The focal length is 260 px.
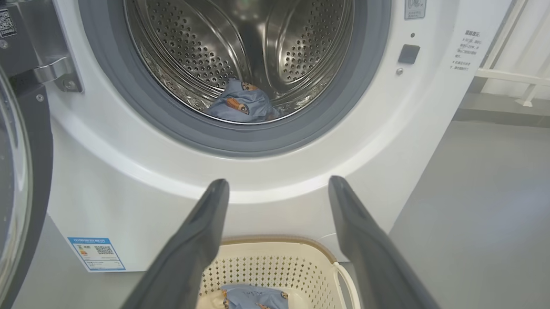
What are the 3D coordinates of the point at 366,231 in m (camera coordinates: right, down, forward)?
(0.027, 0.022, 0.076)

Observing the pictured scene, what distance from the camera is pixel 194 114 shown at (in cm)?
38.4

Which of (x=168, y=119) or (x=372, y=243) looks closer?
(x=372, y=243)

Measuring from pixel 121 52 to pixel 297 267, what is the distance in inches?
17.52

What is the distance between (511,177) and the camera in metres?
0.86

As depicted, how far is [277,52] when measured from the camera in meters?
0.58

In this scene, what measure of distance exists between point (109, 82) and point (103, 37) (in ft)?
0.17

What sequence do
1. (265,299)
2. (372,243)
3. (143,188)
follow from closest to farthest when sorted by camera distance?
(372,243), (143,188), (265,299)

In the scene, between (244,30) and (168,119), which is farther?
(244,30)

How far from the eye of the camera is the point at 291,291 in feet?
1.71

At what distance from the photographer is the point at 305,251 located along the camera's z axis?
1.553 ft

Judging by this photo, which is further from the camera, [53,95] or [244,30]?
[244,30]

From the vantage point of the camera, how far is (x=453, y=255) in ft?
2.00

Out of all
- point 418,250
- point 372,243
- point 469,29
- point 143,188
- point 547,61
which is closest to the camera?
point 372,243

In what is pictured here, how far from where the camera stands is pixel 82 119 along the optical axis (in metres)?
0.32

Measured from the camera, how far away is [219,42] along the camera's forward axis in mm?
549

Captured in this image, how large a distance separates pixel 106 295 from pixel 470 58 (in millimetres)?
696

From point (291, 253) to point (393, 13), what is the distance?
0.41 meters

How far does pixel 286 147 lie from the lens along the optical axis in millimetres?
379

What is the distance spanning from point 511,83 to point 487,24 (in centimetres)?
149.0

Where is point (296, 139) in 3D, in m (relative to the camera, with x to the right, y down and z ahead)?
(0.031, -0.021, 0.371)

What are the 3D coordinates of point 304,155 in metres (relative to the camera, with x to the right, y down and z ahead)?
(0.044, 0.001, 0.391)

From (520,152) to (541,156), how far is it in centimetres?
9.4
